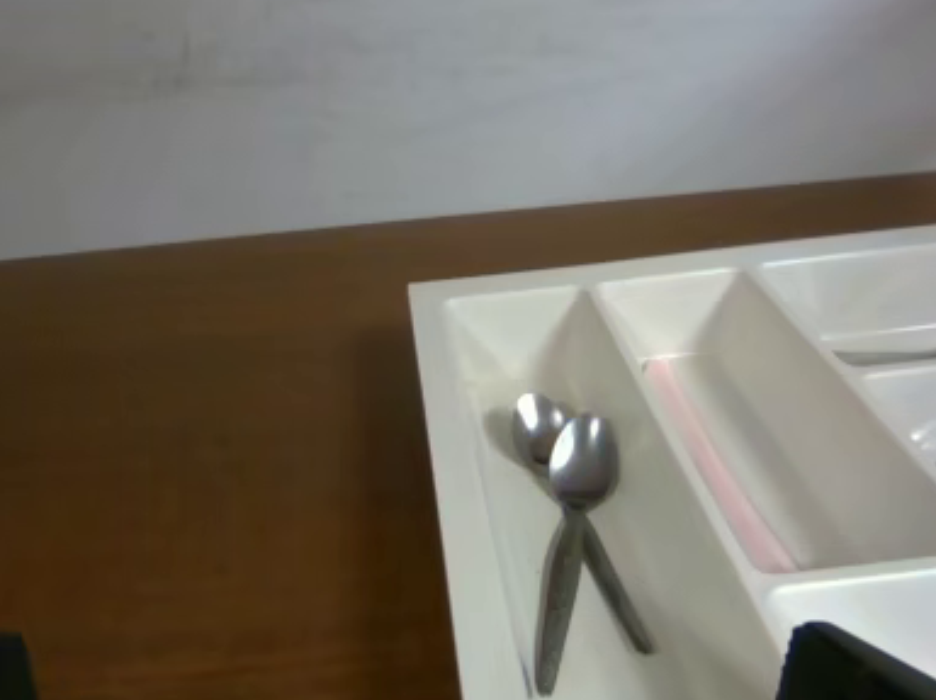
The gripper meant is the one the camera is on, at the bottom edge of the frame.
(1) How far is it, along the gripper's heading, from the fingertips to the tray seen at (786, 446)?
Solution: Looks like 23.9 cm.
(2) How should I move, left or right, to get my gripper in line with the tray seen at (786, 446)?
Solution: Right.
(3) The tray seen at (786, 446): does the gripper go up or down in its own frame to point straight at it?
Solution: The gripper should go down.
